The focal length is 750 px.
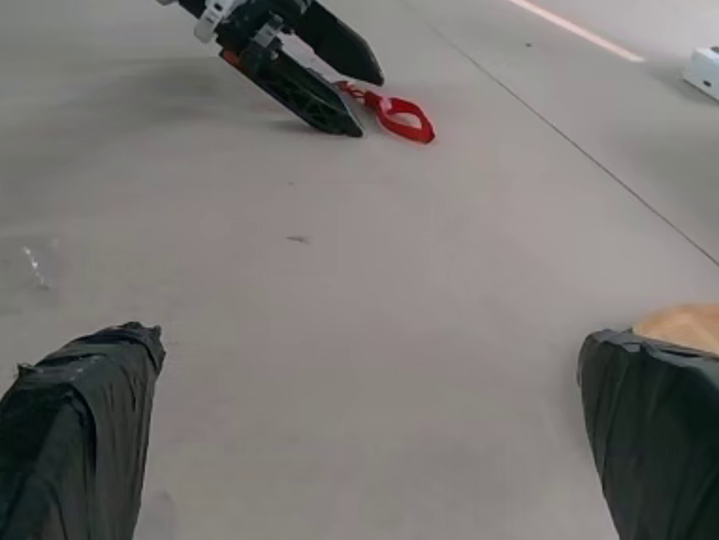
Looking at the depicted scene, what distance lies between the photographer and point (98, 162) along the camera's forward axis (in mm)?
366

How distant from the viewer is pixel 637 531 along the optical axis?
0.285 feet

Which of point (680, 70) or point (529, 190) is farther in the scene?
point (680, 70)

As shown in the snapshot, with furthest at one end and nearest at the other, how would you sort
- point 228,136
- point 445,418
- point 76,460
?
point 228,136
point 445,418
point 76,460

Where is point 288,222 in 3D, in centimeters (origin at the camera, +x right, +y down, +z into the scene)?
(-3.4, -2.2, 35.4)

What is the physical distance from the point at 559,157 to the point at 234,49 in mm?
205

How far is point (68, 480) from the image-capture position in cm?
6.4

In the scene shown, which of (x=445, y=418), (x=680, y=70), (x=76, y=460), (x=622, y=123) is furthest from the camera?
(x=680, y=70)

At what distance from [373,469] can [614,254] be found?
19.6 centimetres

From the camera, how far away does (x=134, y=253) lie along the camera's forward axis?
1.039 feet

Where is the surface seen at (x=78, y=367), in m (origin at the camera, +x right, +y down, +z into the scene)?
(-0.030, 0.011, 0.078)

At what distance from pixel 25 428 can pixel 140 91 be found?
40.7 centimetres

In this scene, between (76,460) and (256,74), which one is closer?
(76,460)

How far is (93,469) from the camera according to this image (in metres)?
0.071

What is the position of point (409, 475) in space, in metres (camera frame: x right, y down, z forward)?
(0.016, 0.067, 0.242)

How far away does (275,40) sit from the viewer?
0.422 m

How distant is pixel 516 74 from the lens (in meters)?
0.572

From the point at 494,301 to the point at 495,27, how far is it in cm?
40.9

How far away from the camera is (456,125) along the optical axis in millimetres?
481

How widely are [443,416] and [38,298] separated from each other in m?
0.162

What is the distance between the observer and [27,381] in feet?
0.237

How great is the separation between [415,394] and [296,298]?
0.222 feet
